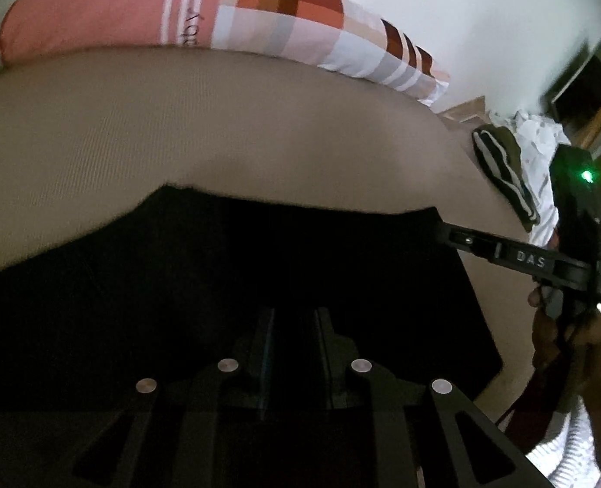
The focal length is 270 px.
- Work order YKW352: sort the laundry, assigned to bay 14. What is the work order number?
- The work order number is YKW352.
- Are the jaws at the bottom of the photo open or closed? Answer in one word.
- Open
- How far away from the viewer does the beige woven bed cover located at <213, 133> sit? Give it in metres. No need to be exact. Format: JSON
- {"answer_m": 0.22}
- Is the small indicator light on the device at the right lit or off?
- The indicator light is lit.
- Please tell me the depth of point <165, 265> as seen from the camera. Give it in metres. No need to be exact. Format: JSON
- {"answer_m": 0.14}
- I need the actual distance from point <482, 57> to the black folded pants located at <247, 280>, not the on-screen one. Give it in metres. No need to be exact. Format: JSON
- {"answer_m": 0.90}
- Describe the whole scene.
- A black piece of cloth lies on a beige ribbed surface, with a pink and plaid pillow-like item along the top. A hand holds a black device with a green light at the right, near some striped and white fabric. Dark gripper jaws reach in from the bottom edge.
